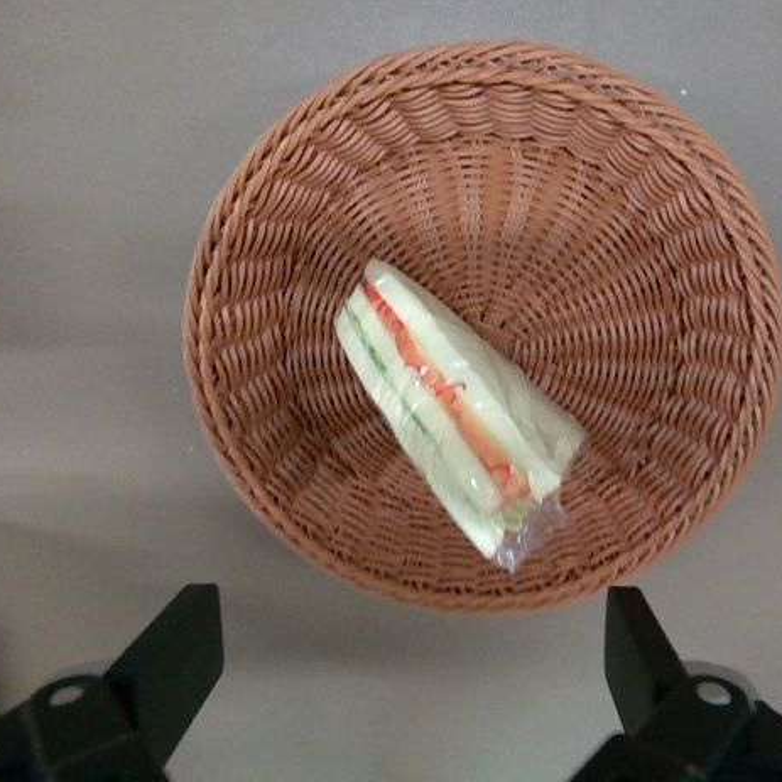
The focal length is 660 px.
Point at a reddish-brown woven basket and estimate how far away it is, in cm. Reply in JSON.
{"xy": [259, 225], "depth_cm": 31.3}
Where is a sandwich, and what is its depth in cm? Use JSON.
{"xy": [453, 409], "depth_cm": 28.5}
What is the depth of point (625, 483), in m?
0.376
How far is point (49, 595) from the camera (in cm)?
44.0
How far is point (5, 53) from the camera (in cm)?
32.4
